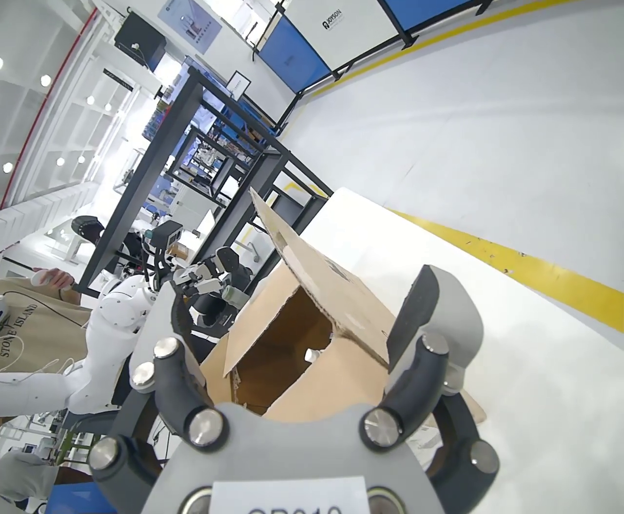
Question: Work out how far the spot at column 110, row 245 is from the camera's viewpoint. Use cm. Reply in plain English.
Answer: The spot at column 110, row 245 appears at a camera distance of 75.9 centimetres.

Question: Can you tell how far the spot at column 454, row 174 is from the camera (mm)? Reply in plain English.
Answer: Relative to the camera, the spot at column 454, row 174 sits at a depth of 1130 millimetres.

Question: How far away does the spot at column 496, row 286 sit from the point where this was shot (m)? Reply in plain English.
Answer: From where the picture was taken, the spot at column 496, row 286 is about 0.289 metres away.

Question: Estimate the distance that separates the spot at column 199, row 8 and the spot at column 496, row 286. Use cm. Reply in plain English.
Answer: The real-world distance between the spot at column 199, row 8 and the spot at column 496, row 286 is approximately 481.8 centimetres.

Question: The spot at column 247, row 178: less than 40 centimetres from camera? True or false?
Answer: False.

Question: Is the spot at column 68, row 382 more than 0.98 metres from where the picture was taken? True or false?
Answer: False.

